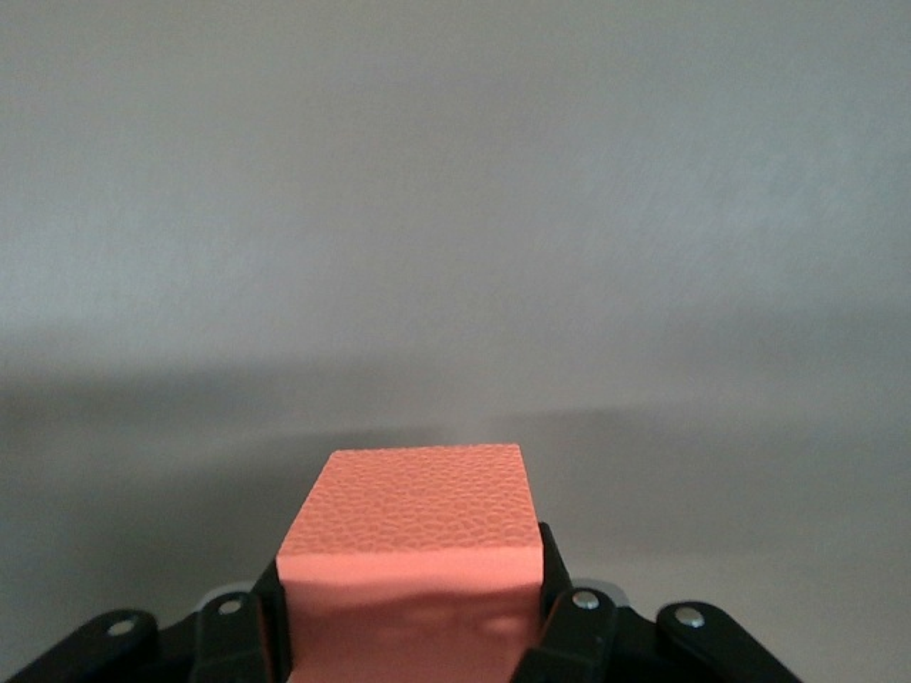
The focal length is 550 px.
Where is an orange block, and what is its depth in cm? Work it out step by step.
Location: (409, 561)
Opposite edges: (276, 563), (541, 563)
Size in the image = 541 - 276 = 265 px
Physical size ~ 5.9 cm
Distance = focal length * physical size / size in the image = 550 * 5.9 / 265 = 12.2 cm
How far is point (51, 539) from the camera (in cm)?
29.2
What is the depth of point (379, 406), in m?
0.280
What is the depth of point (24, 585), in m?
0.295
